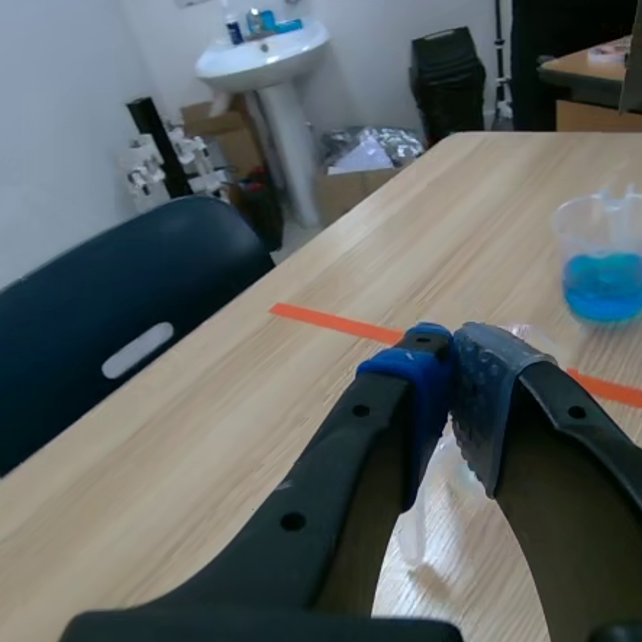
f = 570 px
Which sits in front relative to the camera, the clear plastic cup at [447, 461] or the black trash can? The clear plastic cup is in front.
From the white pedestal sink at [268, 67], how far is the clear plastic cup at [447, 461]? My estimate is 2.169 metres.
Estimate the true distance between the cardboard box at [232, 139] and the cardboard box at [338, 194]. Around 0.527 metres.
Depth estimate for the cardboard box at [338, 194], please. 2.471 metres from the camera.
